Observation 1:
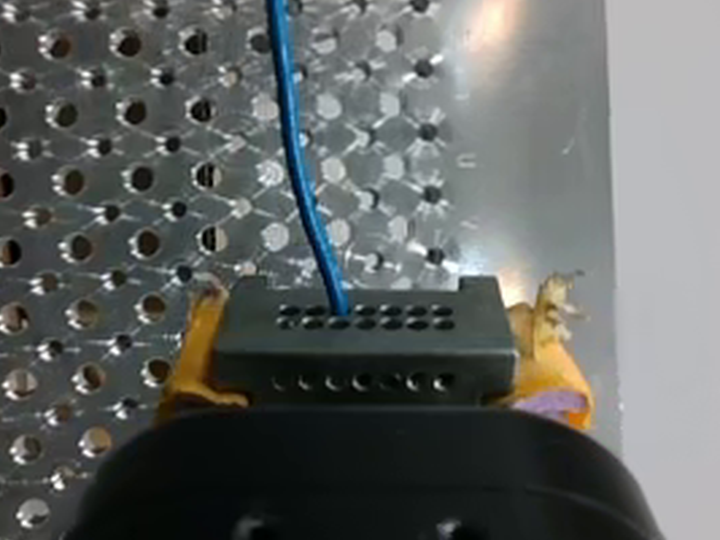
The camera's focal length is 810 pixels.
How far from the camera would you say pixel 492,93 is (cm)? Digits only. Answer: 26.1
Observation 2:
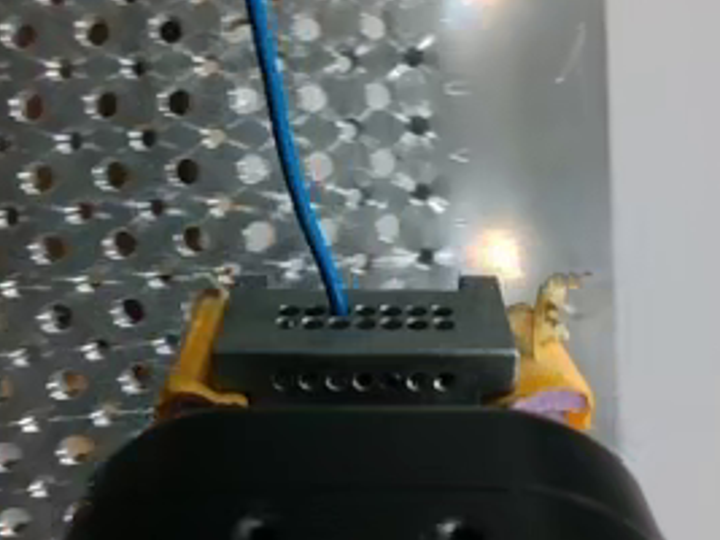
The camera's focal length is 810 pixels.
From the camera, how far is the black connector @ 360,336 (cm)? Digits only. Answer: 11.3
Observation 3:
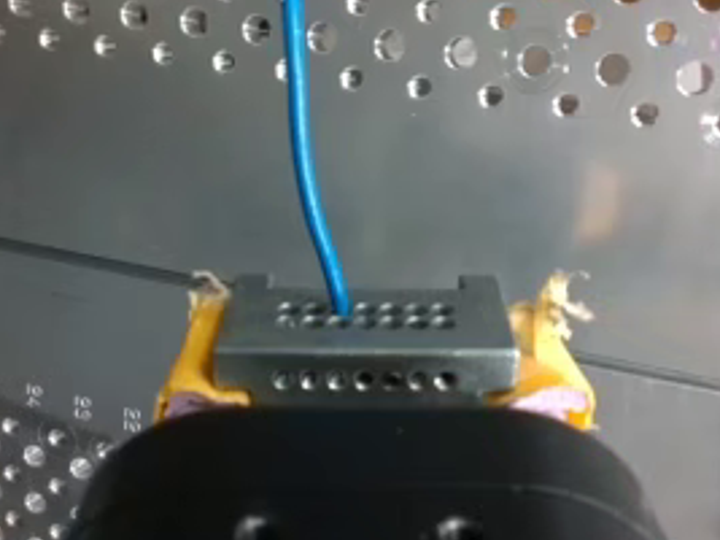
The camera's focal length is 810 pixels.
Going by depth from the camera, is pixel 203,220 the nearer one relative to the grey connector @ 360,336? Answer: No
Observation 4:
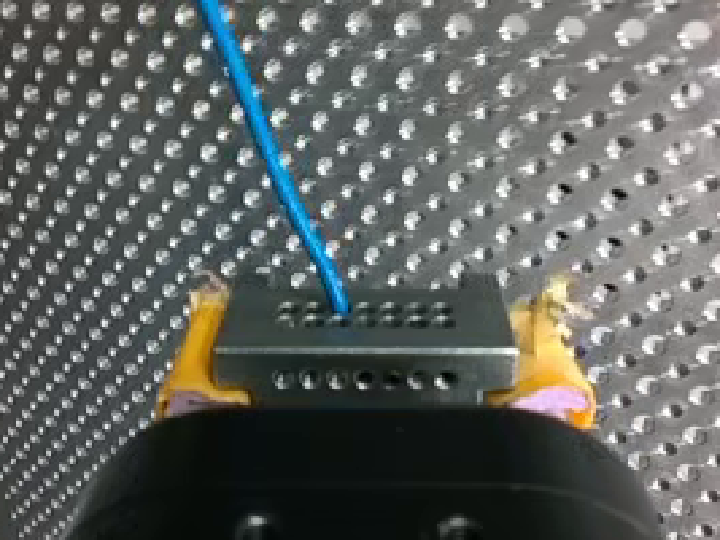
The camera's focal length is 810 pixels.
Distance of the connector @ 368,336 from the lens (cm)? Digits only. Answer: 11.7
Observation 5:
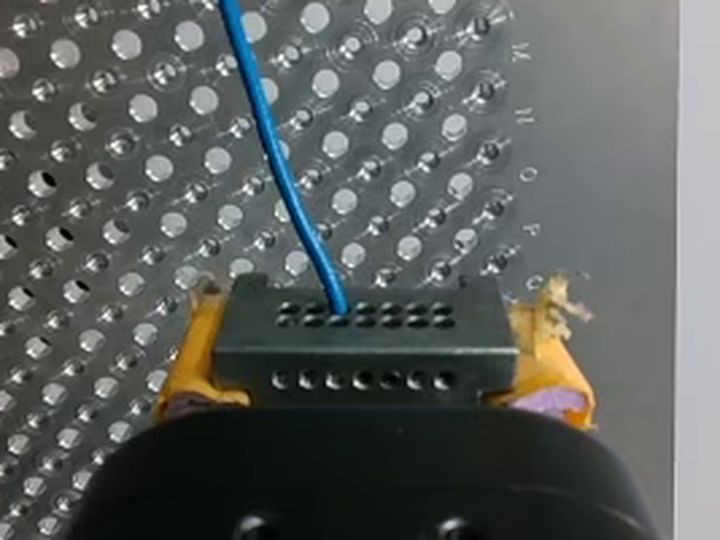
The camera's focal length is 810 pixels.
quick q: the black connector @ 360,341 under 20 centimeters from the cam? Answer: Yes
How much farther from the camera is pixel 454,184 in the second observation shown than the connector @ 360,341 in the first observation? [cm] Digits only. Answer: 13.8
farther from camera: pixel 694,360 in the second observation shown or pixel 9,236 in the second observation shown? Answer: pixel 694,360 in the second observation shown
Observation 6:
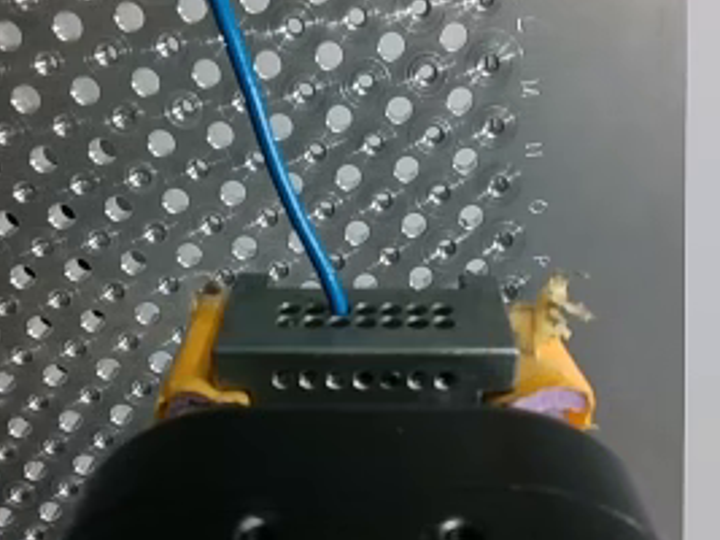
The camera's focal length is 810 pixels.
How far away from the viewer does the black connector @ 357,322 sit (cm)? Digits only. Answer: 12.3
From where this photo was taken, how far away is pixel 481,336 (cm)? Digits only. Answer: 11.8
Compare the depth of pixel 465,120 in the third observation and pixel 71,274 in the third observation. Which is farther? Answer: pixel 71,274 in the third observation
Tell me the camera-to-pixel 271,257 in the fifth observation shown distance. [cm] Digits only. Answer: 28.5
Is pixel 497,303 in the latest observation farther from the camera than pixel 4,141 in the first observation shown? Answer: No
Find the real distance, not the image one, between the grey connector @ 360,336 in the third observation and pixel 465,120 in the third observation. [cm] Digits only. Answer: 12.5
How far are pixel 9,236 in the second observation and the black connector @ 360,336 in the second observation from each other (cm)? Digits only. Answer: 15.5
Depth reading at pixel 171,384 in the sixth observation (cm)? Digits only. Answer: 12.1
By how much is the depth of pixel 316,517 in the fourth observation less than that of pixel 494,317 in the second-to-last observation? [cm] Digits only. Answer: 4.9
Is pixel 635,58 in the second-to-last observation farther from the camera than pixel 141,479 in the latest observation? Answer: Yes
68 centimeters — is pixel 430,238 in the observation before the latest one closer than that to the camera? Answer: Yes
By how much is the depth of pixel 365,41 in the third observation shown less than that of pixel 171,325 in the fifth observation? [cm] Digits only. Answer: 7.0
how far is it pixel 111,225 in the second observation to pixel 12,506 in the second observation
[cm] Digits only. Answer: 8.8
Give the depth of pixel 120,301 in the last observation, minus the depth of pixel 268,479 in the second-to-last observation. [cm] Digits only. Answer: 21.6
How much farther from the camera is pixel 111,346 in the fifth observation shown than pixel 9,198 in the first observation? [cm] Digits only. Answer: 5.9
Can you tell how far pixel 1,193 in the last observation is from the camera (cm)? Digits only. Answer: 27.9
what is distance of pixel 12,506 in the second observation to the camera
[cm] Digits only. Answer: 23.8
